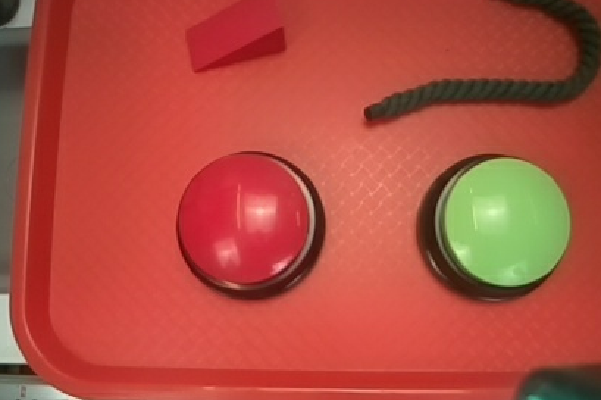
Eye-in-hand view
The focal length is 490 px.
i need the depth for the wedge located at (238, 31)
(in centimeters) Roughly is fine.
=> 29 centimeters.
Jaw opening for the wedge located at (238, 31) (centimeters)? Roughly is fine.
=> Around 3 centimeters across.
